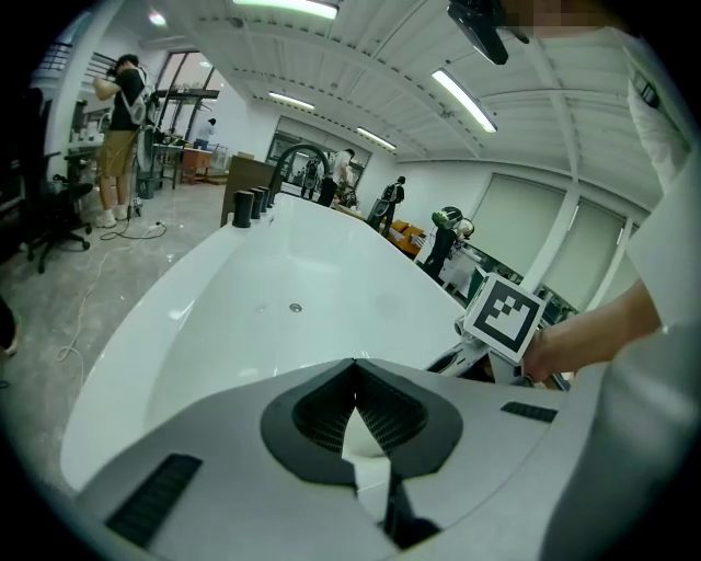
Question: how far away is the spot at pixel (486, 162) from the camera in this shot
1. 5.33 m 2. 2.45 m 3. 1.12 m
Answer: 2.

Question: Between the spot at pixel (318, 271) and the spot at pixel (303, 297), what's closest to the camera?
1. the spot at pixel (303, 297) 2. the spot at pixel (318, 271)
Answer: 1.

Question: Has the spot at pixel (335, 247) got more than 0.7 m of space between it and the camera?
1. Yes 2. No
Answer: 1.

Question: More than 2 m between the camera and the spot at pixel (438, 165)?
1. No 2. Yes
Answer: 2.

Question: Could you check if the spot at pixel (456, 283) is closer to the camera than 2 m?
1. No 2. Yes
Answer: 1.

Question: Depth reading at the spot at pixel (428, 338)?
1. 1.31 m 2. 0.36 m 3. 0.85 m 4. 0.55 m
Answer: 4.

